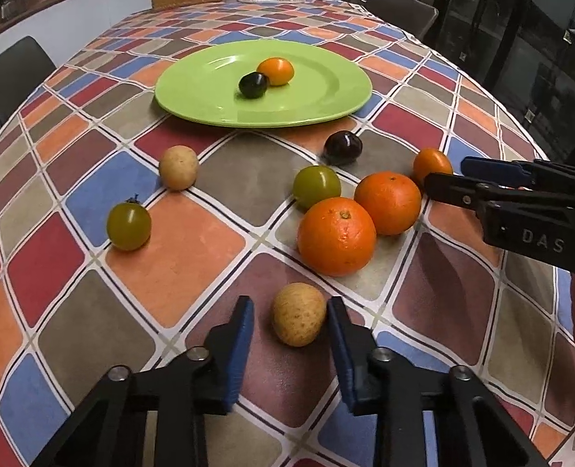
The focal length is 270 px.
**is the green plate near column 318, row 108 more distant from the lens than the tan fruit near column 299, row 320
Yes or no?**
yes

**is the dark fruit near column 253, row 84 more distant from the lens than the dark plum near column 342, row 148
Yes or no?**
yes

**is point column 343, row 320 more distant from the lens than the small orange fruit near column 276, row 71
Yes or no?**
no

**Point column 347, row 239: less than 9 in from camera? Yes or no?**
yes

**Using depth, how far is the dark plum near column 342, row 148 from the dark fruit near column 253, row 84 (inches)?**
4.3

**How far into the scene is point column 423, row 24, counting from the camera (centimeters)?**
48.1

